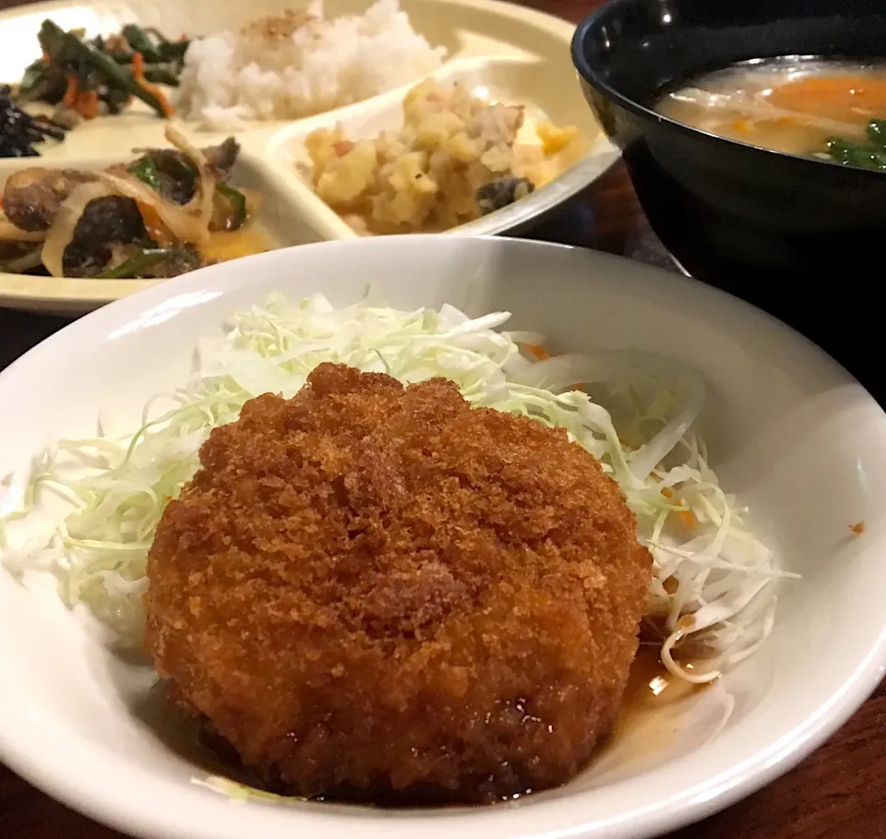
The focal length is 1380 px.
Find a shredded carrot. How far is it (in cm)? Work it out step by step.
Position in the image: (148, 84)
Edges: (132, 53), (171, 115)
Size in pixels = √((171 − 132)² + (115 − 53)²) = 73 px
Actual size ≈ 2.5 cm
Depth = focal length × actual size / size in pixels = 1380 × 2.5 / 73 = 47.3 cm
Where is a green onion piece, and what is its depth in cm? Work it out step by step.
Position in the image: (147, 262)
Edges: (96, 276), (191, 251)
Size in pixels = √((191 − 96)² + (276 − 251)²) = 98 px
Actual size ≈ 2.6 cm
Depth = focal length × actual size / size in pixels = 1380 × 2.6 / 98 = 36.6 cm
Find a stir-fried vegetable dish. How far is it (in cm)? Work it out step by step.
Position in the image: (102, 70)
Edges: (23, 76), (182, 65)
Size in pixels = √((182 − 23)² + (76 − 65)²) = 159 px
Actual size ≈ 5.4 cm
Depth = focal length × actual size / size in pixels = 1380 × 5.4 / 159 = 46.9 cm
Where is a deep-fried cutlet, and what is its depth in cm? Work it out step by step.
Position in the image: (397, 593)
Edges: (153, 549), (637, 641)
Size in pixels = √((637 − 153)² + (641 − 549)²) = 493 px
Actual size ≈ 8.4 cm
Depth = focal length × actual size / size in pixels = 1380 × 8.4 / 493 = 23.5 cm
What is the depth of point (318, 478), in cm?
24.5
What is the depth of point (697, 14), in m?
0.326
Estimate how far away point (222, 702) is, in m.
0.230
